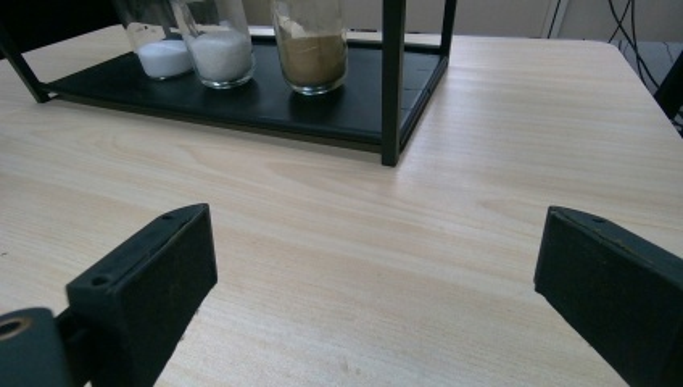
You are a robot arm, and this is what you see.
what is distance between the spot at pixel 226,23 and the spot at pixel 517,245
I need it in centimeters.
29 cm
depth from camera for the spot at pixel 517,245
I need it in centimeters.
18 cm
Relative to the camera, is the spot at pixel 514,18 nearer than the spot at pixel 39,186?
no
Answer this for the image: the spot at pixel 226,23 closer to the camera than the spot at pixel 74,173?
no
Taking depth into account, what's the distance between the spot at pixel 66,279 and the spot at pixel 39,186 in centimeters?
11 cm
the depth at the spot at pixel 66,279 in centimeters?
18 cm
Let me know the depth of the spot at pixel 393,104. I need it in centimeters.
21 cm
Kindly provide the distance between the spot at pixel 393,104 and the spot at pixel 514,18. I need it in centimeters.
150 cm
